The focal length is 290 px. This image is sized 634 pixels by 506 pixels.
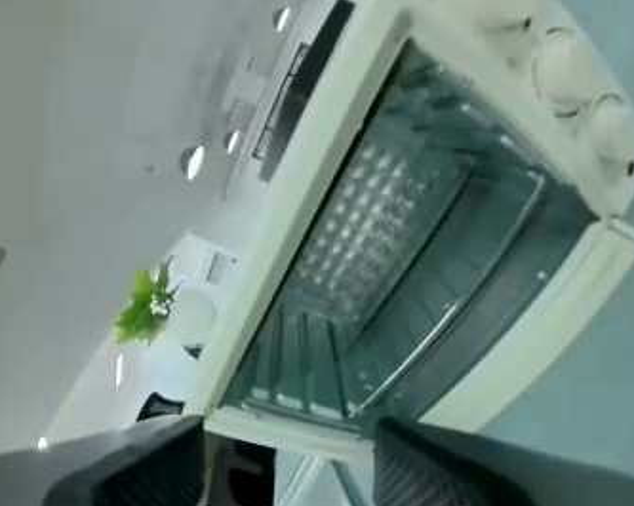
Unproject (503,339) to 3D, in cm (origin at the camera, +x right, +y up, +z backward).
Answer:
(17.2, -7.6, -23.4)

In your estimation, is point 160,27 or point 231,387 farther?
point 160,27

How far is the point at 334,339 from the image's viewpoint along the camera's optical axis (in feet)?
1.42

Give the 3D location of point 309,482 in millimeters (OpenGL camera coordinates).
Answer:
(-7, -434, -451)

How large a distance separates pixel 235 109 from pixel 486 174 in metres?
6.44

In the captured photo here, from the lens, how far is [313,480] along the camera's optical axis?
1.463 ft

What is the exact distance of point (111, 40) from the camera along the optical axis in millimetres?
2374

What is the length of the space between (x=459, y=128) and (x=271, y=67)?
7.01 metres

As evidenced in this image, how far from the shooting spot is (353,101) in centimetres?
13.7

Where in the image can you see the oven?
(478, 164)

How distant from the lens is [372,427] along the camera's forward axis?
0.30 meters

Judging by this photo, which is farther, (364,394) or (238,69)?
(238,69)

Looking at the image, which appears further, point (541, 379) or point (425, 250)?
point (425, 250)

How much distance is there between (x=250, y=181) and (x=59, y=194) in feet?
14.49

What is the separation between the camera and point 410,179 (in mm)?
408

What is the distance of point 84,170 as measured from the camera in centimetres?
289.1

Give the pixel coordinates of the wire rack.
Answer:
(368, 225)

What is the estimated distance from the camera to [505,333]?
0.789 ft

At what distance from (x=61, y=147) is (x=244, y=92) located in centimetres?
407.7
